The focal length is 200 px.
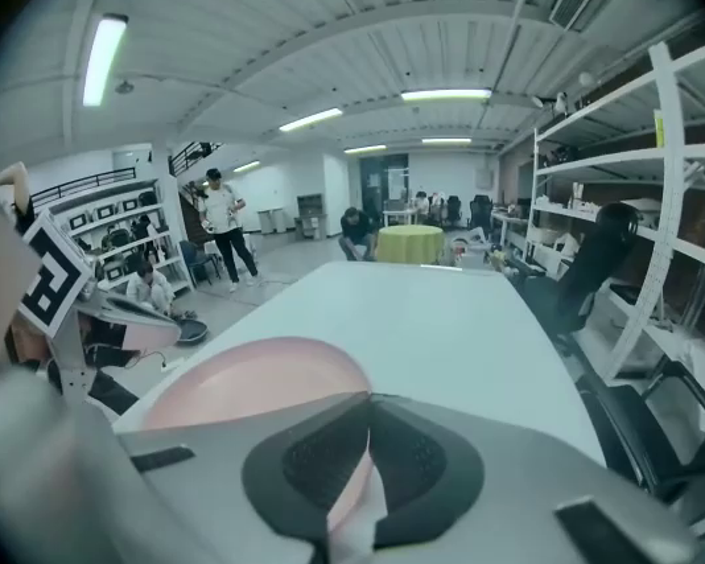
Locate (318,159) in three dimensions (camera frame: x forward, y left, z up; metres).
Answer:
(5.084, 0.966, 3.411)

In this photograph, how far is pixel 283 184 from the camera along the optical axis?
561.0 cm

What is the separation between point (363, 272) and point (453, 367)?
42.4 centimetres

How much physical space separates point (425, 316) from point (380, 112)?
486.6 cm

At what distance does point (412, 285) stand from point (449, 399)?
339 mm

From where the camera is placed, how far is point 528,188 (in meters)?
2.450

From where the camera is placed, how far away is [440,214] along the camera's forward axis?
520.8 centimetres

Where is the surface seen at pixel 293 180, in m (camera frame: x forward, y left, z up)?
(5.489, 1.749, 2.995)

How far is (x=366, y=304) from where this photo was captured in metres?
0.444

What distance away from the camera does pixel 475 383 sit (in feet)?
0.698

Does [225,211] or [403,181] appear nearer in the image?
[225,211]

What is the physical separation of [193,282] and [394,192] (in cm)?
588.8

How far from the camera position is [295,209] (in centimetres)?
579.4

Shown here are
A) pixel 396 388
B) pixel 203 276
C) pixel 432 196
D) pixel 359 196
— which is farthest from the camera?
pixel 359 196

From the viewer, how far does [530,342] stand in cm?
25.7

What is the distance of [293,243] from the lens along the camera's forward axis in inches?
220.08

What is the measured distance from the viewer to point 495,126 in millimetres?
3397

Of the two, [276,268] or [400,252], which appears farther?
[276,268]

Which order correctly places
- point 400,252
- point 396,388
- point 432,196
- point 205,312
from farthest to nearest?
point 432,196 → point 205,312 → point 400,252 → point 396,388

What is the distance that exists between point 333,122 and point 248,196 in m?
3.752

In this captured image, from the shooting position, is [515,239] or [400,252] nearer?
[400,252]

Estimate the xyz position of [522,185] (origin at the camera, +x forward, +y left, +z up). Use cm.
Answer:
(264.6, -295.4, 176.7)

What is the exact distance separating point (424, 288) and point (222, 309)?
101.43 inches
